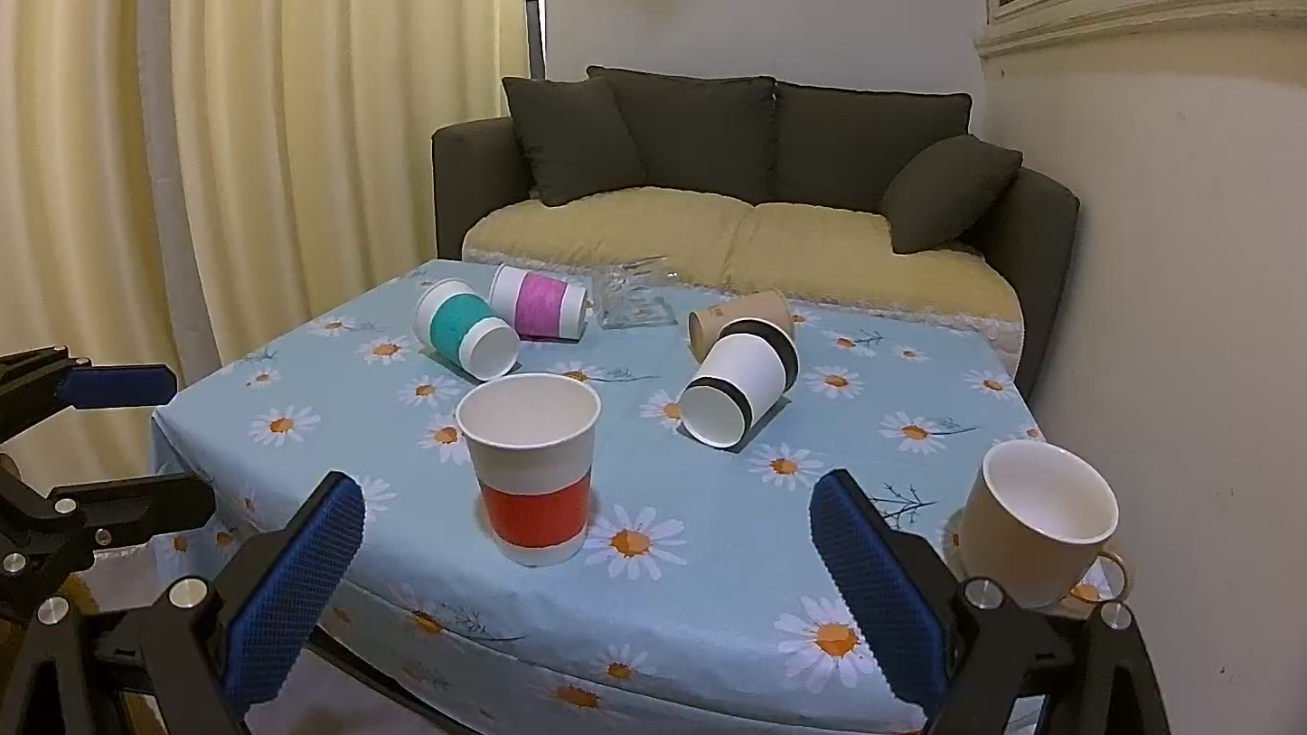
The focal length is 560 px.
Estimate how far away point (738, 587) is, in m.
0.273
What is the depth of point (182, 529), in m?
0.126
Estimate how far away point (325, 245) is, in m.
1.142
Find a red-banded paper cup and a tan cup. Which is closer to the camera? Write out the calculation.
Red-banded paper cup: at (526, 428), depth ~ 28.5 cm
Tan cup: at (1013, 547), depth ~ 20.5 cm
Comparison: 20.5 < 28.5
Closer: tan cup
